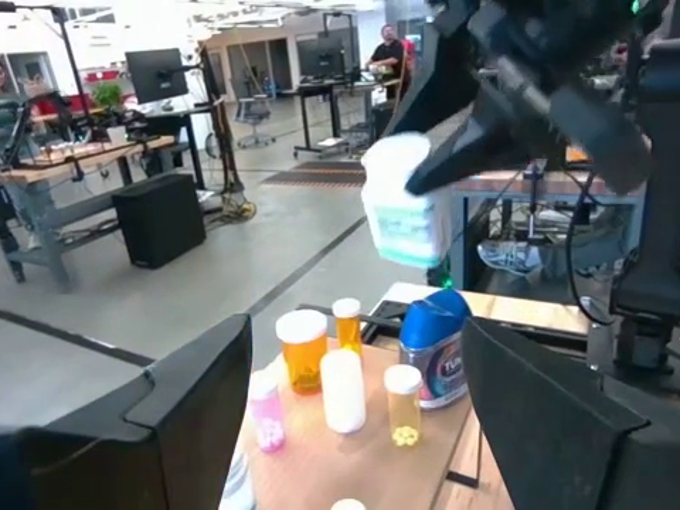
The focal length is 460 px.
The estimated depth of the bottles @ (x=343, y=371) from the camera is 0.35 m.
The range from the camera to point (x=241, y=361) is 0.09 m.
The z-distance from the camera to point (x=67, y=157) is 2.78 m.
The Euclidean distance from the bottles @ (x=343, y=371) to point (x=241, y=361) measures 0.27 m.
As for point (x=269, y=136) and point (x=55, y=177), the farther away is point (x=269, y=136).
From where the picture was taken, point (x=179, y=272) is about 3.03 m away.
